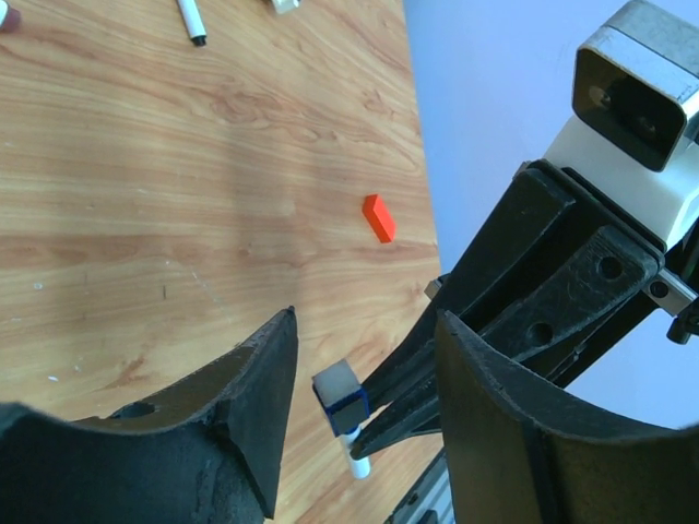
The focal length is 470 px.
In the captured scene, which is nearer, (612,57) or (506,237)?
(612,57)

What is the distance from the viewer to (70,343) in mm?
216

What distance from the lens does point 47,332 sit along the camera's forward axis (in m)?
0.21

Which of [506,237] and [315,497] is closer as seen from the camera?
[506,237]

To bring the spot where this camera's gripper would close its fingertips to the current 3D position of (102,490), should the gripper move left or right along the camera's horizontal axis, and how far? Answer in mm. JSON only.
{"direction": "left", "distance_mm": 29}

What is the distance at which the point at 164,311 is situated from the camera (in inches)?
10.32

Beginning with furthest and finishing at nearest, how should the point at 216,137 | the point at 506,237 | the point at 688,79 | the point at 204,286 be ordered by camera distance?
the point at 216,137 > the point at 204,286 > the point at 506,237 > the point at 688,79

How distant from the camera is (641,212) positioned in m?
0.16

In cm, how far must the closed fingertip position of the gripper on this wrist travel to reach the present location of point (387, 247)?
38.3

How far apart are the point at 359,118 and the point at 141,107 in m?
0.28

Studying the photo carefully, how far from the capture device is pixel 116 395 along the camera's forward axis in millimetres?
231

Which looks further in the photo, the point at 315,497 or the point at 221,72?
the point at 315,497

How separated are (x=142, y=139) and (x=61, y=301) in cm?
9.9

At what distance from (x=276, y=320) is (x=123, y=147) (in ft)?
0.57

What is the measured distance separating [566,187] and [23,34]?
242 mm

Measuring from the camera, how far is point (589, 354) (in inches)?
7.48

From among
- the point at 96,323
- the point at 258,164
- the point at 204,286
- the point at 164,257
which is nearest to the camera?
the point at 96,323

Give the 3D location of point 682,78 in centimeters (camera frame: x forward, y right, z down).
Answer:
(13.1, 9.6, -5.3)

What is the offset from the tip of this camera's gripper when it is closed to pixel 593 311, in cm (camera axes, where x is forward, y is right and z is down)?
(0.8, 7.8, -0.2)

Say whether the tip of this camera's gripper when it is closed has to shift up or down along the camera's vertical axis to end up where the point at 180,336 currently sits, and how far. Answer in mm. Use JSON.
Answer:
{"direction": "down", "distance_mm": 23}

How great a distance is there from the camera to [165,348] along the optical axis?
25.9 centimetres

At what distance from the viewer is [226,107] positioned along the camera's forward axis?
1.073 ft

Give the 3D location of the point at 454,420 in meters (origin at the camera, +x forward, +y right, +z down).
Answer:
(0.110, 0.025, 0.038)

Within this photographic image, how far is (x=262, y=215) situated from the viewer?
34.6cm

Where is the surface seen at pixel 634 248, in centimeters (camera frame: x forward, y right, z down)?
(15.6, 9.7, -0.5)

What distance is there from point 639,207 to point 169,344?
0.23 m

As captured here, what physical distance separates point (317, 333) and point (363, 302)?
0.287 ft
